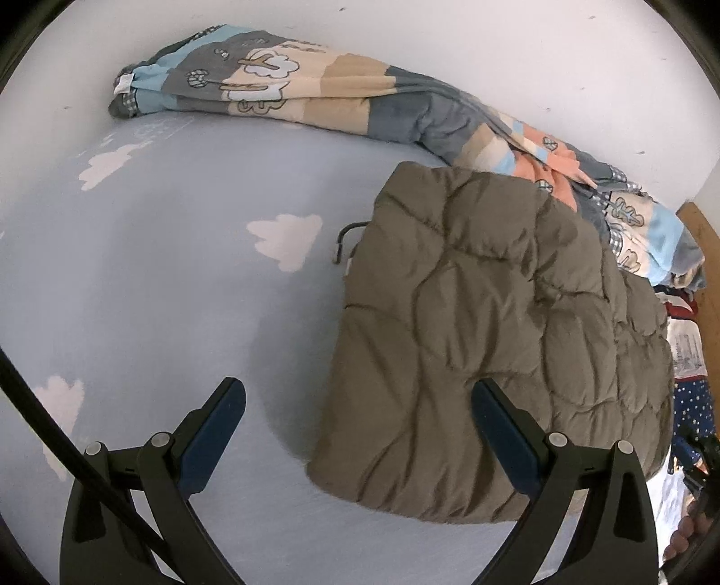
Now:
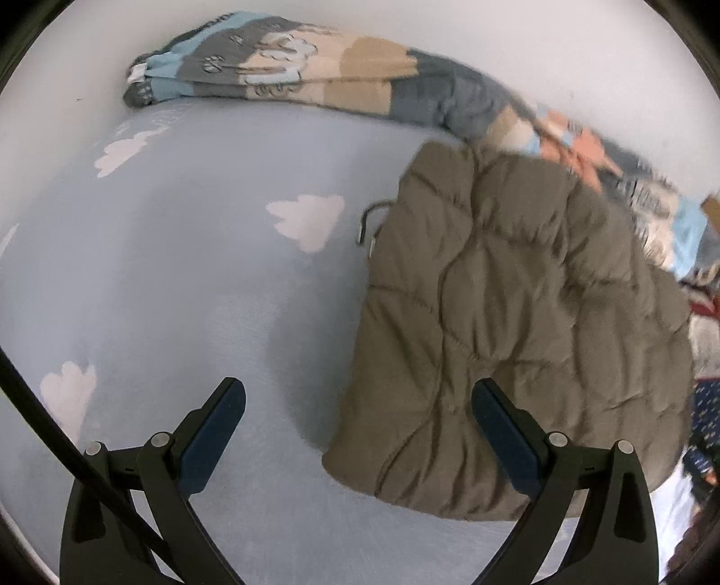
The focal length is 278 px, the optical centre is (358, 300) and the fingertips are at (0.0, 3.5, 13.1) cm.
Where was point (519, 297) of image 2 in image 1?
[487, 312]
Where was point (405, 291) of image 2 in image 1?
[380, 309]
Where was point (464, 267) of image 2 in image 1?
[436, 285]
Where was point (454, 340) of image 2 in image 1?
[428, 354]
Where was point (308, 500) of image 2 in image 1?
[292, 508]
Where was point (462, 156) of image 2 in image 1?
[435, 177]
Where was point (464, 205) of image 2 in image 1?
[435, 226]
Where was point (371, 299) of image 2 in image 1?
[347, 317]
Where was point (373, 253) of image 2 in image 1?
[349, 272]
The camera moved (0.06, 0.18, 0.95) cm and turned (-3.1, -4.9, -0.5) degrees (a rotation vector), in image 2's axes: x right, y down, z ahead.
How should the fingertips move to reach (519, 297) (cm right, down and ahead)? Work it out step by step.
In image 1: (487, 312)
Lens distortion: too large to triangulate
Depth by eye ≈ 13.9 cm
Right of the camera ≈ 9.1 cm
Down from the camera ≈ -0.2 cm
From the fingertips = (right, down, depth) - fingertips = (9.1, -0.2, 13.9) - (0.0, 3.5, 13.1) = (9.1, -3.7, 0.8) cm
Would the fingertips close on that exact spot? no
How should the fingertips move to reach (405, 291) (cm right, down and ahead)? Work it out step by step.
In image 1: (380, 309)
Lens distortion: small
Corrected for the turn = (380, 309) rotated by (3.1, 4.9, 0.5) degrees = (404, 294)
Parallax in y = 294 - 291 = 3 px, too small to triangulate
Depth by eye ≈ 14.3 cm
Right of the camera = (x - centre x) · depth / focal length = (405 - 358) · 14.3 / 278 = 2.4 cm
Down from the camera = (y - centre y) · depth / focal length = (291 - 300) · 14.3 / 278 = -0.5 cm
From the fingertips = (right, down, depth) - fingertips = (2.4, -0.5, 14.3) - (0.0, 3.5, 13.1) = (2.4, -4.0, 1.2) cm
Would the fingertips close on that exact spot? no
